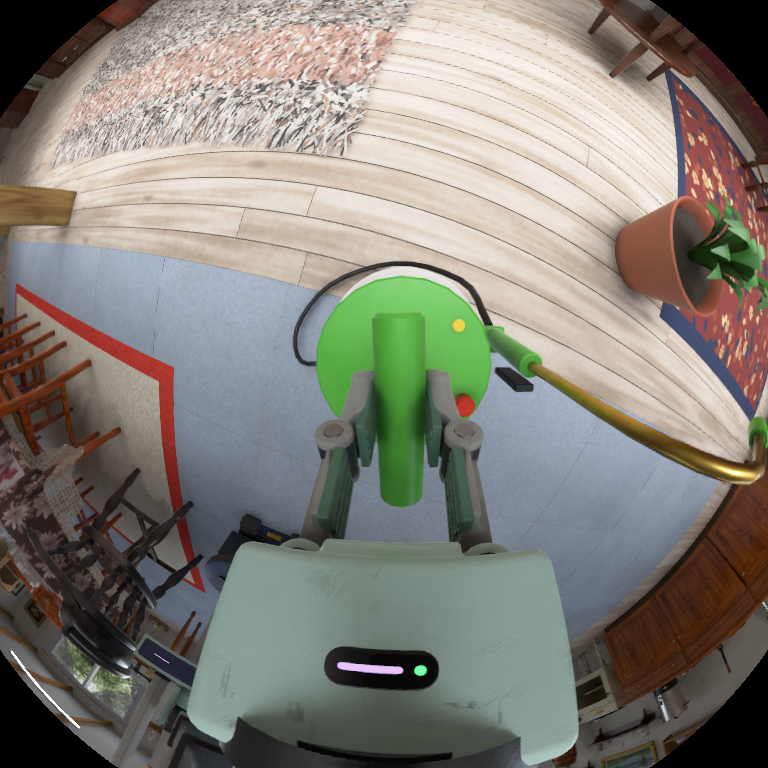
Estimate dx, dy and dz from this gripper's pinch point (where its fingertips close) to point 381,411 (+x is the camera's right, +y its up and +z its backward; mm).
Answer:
(-9, -2, 8)

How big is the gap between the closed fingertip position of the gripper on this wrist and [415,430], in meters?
0.014

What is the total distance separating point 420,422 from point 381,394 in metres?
0.023

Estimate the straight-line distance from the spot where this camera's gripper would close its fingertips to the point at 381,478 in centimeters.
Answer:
4.0

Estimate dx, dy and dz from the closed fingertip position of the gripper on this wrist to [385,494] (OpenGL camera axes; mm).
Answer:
(-7, -48, -6)

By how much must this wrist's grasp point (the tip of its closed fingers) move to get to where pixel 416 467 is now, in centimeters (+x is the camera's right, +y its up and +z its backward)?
(0.8, -3.0, 0.1)

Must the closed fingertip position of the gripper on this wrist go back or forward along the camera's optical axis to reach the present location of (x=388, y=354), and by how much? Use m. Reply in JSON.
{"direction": "back", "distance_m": 0.019}

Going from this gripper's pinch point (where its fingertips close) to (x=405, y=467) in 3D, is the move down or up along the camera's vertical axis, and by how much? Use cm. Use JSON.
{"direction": "down", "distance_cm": 3.0}

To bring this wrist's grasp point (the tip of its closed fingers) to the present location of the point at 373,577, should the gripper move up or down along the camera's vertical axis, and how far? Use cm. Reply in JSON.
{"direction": "down", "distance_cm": 2.6}

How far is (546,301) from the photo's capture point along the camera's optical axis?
631 mm

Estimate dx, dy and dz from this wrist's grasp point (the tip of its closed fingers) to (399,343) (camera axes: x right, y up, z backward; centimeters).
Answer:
(-0.2, 2.8, 2.1)

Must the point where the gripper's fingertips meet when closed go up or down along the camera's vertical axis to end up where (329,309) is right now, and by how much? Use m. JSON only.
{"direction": "up", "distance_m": 0.199}

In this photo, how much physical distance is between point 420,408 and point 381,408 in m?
0.018

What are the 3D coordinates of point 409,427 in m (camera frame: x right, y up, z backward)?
(0.012, -0.020, -0.126)

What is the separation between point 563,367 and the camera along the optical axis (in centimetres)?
67.8

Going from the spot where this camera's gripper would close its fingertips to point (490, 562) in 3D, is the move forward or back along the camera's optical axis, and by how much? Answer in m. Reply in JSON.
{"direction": "back", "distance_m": 0.090}

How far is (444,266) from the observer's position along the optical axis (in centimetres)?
63.3

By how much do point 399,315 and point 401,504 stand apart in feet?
0.313

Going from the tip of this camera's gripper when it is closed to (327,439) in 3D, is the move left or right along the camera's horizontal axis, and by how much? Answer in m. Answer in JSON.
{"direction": "left", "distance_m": 0.028}

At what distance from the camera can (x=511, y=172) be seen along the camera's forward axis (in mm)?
535
